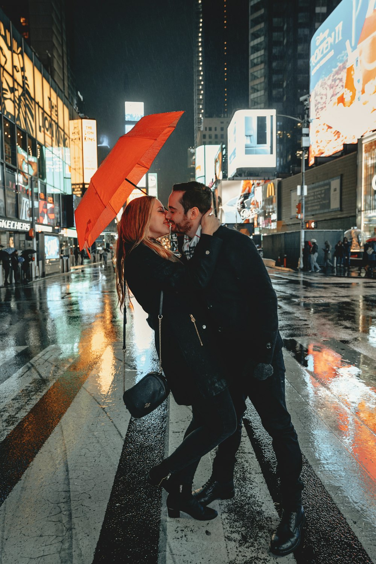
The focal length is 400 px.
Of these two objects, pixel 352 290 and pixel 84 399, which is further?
pixel 352 290

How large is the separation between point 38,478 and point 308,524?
1.96 metres

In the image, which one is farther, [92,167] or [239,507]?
[92,167]

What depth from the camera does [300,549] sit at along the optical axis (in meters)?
2.21

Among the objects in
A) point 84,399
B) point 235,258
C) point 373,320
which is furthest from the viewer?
point 373,320

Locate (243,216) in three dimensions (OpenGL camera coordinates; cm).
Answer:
(933, 1090, -6669)

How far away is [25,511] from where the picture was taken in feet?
8.53

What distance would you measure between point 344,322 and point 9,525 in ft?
26.5

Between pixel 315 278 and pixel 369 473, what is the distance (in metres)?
19.2

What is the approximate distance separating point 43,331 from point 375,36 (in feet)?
114

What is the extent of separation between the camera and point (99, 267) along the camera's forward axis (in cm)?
4059

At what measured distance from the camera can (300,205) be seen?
2822 centimetres

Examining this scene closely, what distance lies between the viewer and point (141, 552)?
2184 mm

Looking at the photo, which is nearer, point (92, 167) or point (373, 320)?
point (373, 320)

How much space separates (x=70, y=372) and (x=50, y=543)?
3.58 metres

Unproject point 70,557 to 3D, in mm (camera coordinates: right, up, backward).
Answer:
(-639, -1498, -2170)

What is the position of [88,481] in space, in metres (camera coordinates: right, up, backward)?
(-0.73, -1.47, -2.94)

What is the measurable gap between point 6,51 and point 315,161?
31024mm

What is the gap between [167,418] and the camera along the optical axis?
413cm

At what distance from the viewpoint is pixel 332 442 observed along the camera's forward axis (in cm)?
347

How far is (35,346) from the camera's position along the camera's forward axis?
24.4 feet

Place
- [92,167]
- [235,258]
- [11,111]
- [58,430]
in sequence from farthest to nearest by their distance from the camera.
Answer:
[92,167]
[11,111]
[58,430]
[235,258]

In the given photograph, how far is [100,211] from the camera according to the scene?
109 inches
